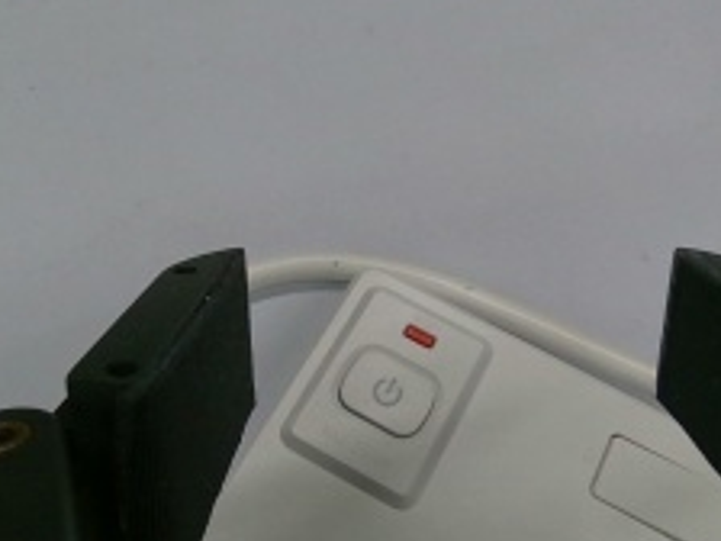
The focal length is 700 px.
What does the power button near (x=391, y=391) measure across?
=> 1.9 centimeters
